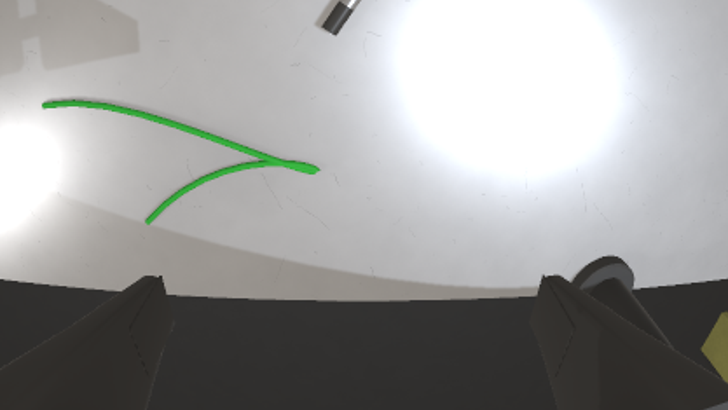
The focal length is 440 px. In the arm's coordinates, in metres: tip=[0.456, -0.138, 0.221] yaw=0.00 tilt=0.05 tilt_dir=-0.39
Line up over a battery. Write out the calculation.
Battery: pixel (346, 6)
Going straight down, the gripper lands at: (336, 89)
Offset right in the image: about 0.009 m
Offset up in the image: about 0.072 m
Image right, in the arm's axes = (cos(yaw), sin(yaw)) = (cos(0.00), sin(0.00)) = (1.000, 0.000)
Image up, in the arm's axes = (-sin(yaw), cos(yaw)) = (0.000, 1.000)
Move = offset right * image right + offset up * image up = 0.009 * (1.000, 0.000) + 0.072 * (0.000, 1.000) = (0.009, 0.072) m
Target = tip + move = (0.456, -0.138) + (0.009, 0.072) = (0.465, -0.066) m
Length of the move = sqrt(0.009^2 + 0.072^2) = 0.073 m
Already lined up (within 0.02 m)? 0.073 >= 0.02, so no
